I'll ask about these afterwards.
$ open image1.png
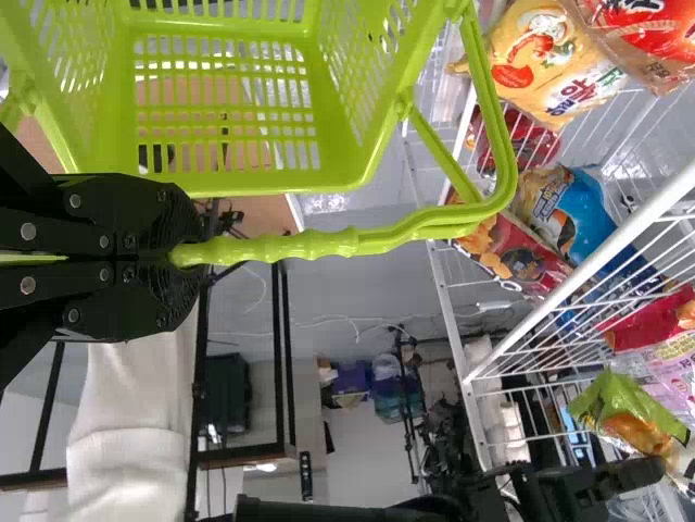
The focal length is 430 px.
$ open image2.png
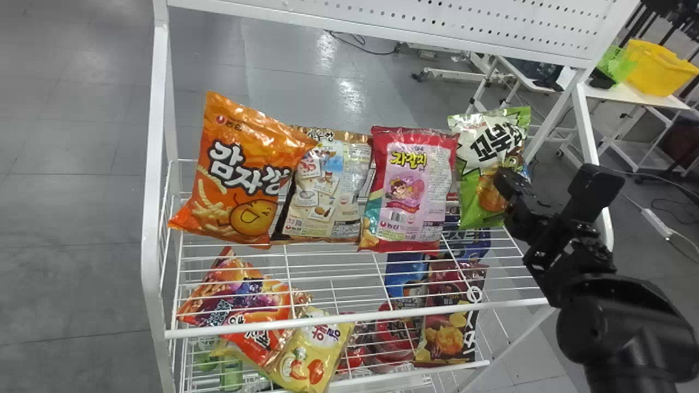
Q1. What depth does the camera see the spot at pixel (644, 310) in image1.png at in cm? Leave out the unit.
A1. 44

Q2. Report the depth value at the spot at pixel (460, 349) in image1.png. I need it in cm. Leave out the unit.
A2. 72

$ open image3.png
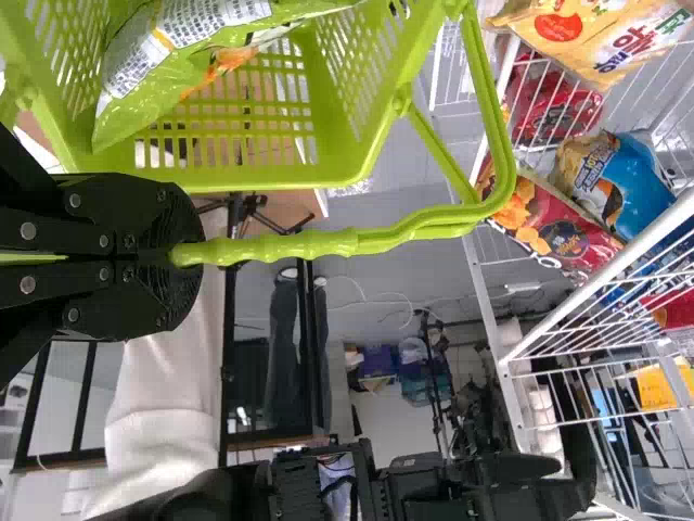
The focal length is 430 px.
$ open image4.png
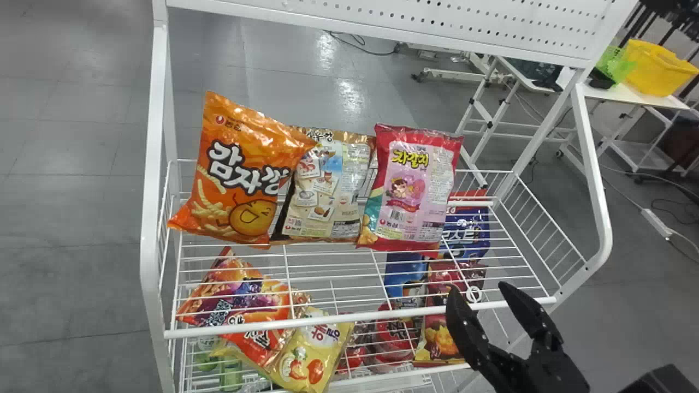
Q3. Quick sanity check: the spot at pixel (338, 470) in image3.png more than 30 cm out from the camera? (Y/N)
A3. Y

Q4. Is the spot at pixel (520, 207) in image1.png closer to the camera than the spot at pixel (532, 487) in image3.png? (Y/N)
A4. N

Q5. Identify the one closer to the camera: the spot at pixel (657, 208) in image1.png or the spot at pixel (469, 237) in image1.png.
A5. spot at pixel (657, 208) in image1.png

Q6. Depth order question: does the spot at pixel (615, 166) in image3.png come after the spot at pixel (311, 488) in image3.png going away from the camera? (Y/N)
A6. Y

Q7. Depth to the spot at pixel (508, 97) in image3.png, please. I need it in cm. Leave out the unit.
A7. 60

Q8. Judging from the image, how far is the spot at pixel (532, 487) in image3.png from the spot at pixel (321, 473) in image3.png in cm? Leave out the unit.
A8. 17

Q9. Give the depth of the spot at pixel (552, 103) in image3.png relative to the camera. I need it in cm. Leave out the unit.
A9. 61

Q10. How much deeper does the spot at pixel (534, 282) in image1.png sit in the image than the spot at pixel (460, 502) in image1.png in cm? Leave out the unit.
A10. 17

